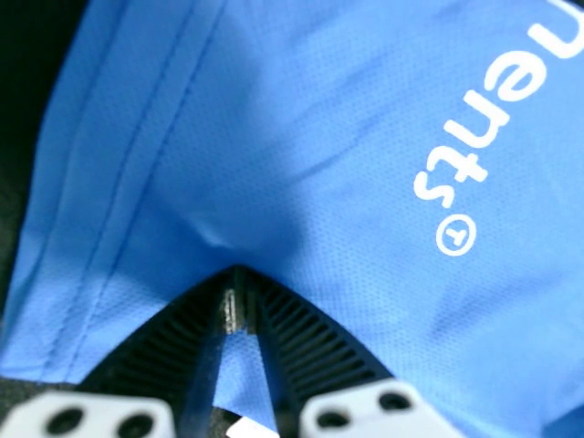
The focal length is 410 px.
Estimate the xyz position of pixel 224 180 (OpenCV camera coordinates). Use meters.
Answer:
(-0.017, -0.010, 0.124)

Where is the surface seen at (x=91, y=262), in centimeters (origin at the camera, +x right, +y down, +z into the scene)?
(-5.8, 1.5, 12.7)

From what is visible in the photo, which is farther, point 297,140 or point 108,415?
point 297,140

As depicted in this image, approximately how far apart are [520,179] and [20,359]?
0.564 feet

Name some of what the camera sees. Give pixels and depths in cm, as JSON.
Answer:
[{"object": "blue shirt", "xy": [348, 146], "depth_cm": 12.6}]

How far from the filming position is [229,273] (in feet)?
0.419

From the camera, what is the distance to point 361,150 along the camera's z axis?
12.8 cm

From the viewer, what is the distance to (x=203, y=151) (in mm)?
120

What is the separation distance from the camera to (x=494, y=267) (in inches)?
5.79

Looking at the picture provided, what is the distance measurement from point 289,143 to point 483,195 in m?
0.068

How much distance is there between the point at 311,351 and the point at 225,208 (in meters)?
0.052

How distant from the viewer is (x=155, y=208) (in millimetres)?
125

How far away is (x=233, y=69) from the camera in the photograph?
114mm

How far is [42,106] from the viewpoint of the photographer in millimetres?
116

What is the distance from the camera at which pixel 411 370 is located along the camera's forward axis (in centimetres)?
15.2

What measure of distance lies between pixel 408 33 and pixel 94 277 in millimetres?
118
